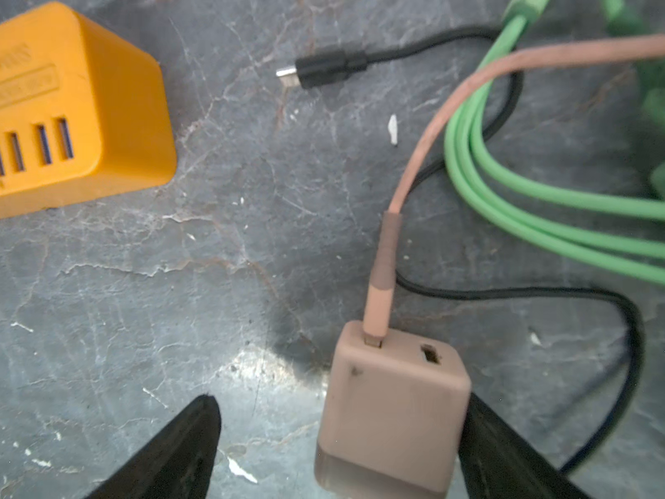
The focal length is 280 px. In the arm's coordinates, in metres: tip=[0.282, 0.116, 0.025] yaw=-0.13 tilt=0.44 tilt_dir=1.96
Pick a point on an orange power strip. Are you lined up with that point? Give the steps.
Orange power strip: at (53, 108)
Spot straight below the gripper: (331, 406)
Error right in the image ≈ -0.088 m
Error up in the image ≈ 0.091 m
Image right, in the arm's axes = (cos(yaw), sin(yaw)) = (cos(-0.13), sin(-0.13)) = (0.992, -0.130)
Image up, in the arm's axes = (-sin(yaw), cos(yaw)) = (0.130, 0.992)
Move = error right × image right + error up × image up = -0.088 × (0.992, -0.130) + 0.091 × (0.130, 0.992) = (-0.075, 0.102) m
Goal = tip + move = (0.282, 0.116) + (-0.075, 0.102) = (0.207, 0.218) m
Distance to move = √((-0.075)² + 0.102²) = 0.127 m
Lined up (within 0.02 m)? 0.127 ≥ 0.02, so no
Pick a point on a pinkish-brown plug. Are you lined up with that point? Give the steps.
Pinkish-brown plug: at (394, 406)
Spot straight below the gripper: (331, 406)
Error right in the image ≈ 0.021 m
Error up in the image ≈ 0.011 m
Image right, in the arm's axes = (cos(yaw), sin(yaw)) = (cos(-0.13), sin(-0.13)) = (0.992, -0.130)
Image up, in the arm's axes = (-sin(yaw), cos(yaw)) = (0.130, 0.992)
Move = error right × image right + error up × image up = 0.021 × (0.992, -0.130) + 0.011 × (0.130, 0.992) = (0.022, 0.008) m
Goal = tip + move = (0.282, 0.116) + (0.022, 0.008) = (0.304, 0.124) m
Distance to move = √(0.022² + 0.008²) = 0.023 m
Lined up (within 0.02 m)? 0.023 ≥ 0.02, so no
